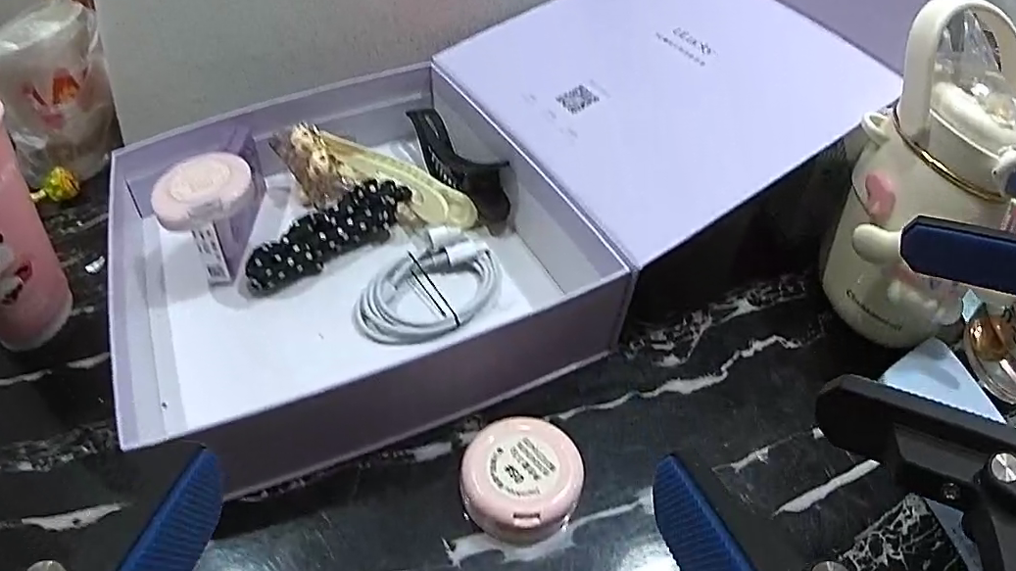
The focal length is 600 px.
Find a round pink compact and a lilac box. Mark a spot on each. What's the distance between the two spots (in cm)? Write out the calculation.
Round pink compact: pixel (519, 464), depth: about 22.6 cm
Lilac box: pixel (644, 102), depth: about 29.7 cm
Gap across the image: about 18.6 cm
Depth gap = 29.7 - 22.6 = 7.1 cm
Distance = sqrt(gap across the image^2 + depth gap^2) = sqrt(18.6^2 + 7.1^2) = 19.9 cm
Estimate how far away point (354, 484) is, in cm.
24.6
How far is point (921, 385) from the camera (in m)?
0.225
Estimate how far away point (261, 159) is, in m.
0.375
